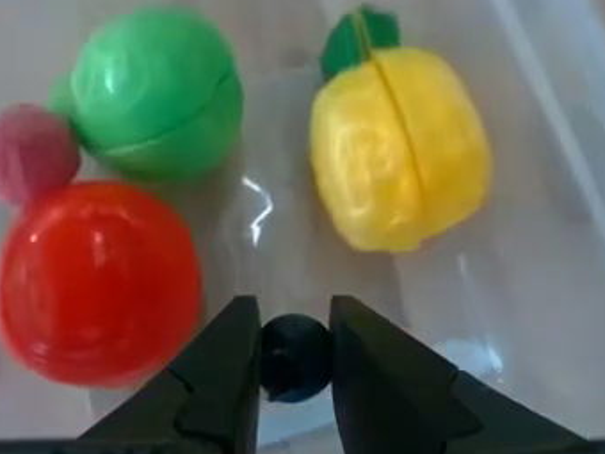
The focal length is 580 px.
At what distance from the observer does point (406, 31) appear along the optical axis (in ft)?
0.70

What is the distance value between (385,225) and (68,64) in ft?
0.43

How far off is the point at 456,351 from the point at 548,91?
0.325 ft

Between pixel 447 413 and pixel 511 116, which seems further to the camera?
pixel 511 116

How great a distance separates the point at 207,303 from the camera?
182 millimetres

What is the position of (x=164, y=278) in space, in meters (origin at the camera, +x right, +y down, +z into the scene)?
(-0.035, 0.013, 0.145)

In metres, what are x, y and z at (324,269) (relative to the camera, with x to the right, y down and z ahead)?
(0.007, 0.014, 0.189)

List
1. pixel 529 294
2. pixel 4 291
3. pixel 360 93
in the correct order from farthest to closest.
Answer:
pixel 529 294 → pixel 360 93 → pixel 4 291

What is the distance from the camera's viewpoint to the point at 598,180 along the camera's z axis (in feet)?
0.67

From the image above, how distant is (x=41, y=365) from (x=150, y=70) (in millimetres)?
81

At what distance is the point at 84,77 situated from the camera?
0.488ft

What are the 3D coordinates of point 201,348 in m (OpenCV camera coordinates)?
(-0.014, 0.017, 0.081)

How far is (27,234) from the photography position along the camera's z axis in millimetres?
139

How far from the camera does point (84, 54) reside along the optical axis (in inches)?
5.92

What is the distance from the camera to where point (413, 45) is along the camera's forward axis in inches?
8.38

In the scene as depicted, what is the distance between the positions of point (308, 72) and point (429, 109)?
0.07 m

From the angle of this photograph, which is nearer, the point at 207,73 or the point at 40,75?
the point at 207,73

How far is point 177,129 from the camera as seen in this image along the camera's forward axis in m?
0.15

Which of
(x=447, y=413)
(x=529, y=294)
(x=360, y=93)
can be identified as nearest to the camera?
(x=447, y=413)

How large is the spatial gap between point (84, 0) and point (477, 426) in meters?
0.21

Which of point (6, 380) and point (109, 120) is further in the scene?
point (6, 380)

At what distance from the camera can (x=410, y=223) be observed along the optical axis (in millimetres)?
153

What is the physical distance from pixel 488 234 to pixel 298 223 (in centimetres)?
6.3
